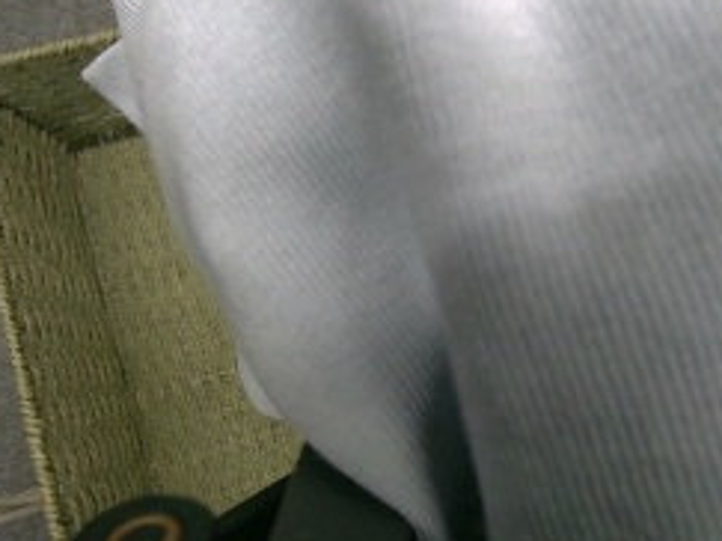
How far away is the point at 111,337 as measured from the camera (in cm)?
44.5

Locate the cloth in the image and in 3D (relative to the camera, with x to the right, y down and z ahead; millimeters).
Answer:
[566, 215], at (17, -5, 53)

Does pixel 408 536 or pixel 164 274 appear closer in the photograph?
pixel 408 536

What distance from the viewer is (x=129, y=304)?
455 mm

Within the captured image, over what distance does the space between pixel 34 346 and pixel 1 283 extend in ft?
0.121

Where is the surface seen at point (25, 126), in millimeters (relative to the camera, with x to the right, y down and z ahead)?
(-204, -88, 415)

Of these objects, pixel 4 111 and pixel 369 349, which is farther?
pixel 4 111

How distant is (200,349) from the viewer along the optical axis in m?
0.447

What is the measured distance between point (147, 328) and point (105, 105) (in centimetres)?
14.8

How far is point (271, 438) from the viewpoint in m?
0.438

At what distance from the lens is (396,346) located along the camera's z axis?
65mm

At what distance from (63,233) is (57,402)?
11.5 centimetres

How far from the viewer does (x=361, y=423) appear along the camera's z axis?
6.8 cm

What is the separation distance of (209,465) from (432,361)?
411 mm

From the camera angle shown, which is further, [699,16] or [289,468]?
[289,468]

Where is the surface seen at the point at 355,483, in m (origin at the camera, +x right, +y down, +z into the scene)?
(-0.001, 0.024, 0.073)

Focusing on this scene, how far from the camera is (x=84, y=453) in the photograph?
0.373 metres

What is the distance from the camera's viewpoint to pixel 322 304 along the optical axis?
0.067m
